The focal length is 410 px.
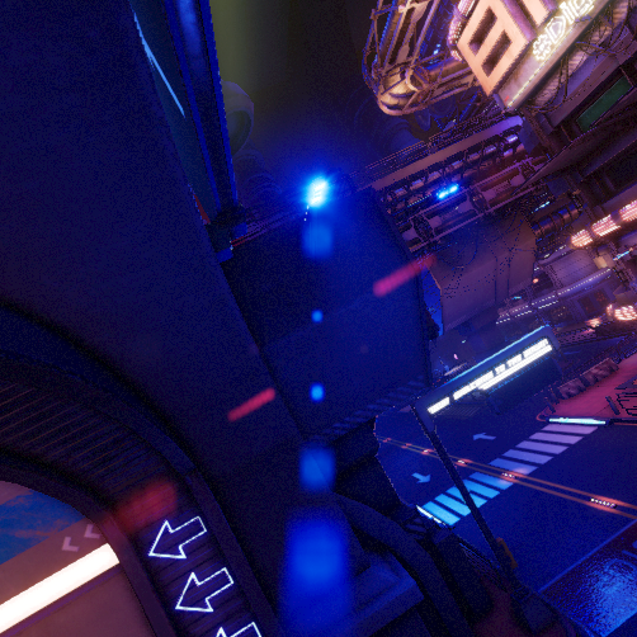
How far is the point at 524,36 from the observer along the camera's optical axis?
19.4 metres

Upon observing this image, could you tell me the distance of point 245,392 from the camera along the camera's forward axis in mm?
9608

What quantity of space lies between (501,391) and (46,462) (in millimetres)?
12059

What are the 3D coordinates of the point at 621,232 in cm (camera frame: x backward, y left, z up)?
(-2113, -1540, 426)

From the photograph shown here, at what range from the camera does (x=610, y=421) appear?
20982 mm

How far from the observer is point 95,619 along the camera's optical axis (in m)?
9.27

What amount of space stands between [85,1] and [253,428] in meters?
8.82

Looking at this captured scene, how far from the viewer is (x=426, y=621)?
11303 millimetres

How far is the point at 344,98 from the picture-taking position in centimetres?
7379

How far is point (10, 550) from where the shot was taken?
8725 millimetres

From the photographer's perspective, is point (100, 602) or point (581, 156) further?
point (581, 156)

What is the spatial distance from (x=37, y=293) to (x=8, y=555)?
762cm

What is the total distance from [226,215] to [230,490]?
6.71 meters

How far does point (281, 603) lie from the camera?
9465mm

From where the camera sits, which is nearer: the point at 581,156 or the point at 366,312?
the point at 366,312

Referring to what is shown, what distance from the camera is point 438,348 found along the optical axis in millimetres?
66993

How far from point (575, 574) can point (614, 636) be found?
106 inches

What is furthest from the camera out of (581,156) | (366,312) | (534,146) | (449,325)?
(449,325)

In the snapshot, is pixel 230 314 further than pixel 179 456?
No

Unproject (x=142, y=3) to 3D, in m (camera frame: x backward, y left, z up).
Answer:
(-4.22, 1.72, 3.06)

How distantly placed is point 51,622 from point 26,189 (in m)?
10.7

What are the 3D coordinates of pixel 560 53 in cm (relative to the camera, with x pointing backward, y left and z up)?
(-1903, -1072, 1163)

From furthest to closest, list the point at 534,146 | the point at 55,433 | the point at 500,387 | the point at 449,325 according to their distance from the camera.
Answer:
the point at 449,325, the point at 534,146, the point at 500,387, the point at 55,433
